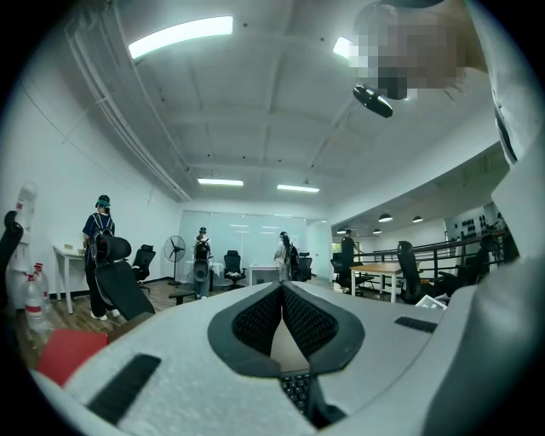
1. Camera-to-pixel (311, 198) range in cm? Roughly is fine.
492 centimetres
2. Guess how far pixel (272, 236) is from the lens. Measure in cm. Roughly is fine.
424 centimetres
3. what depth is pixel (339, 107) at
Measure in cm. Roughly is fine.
199 centimetres
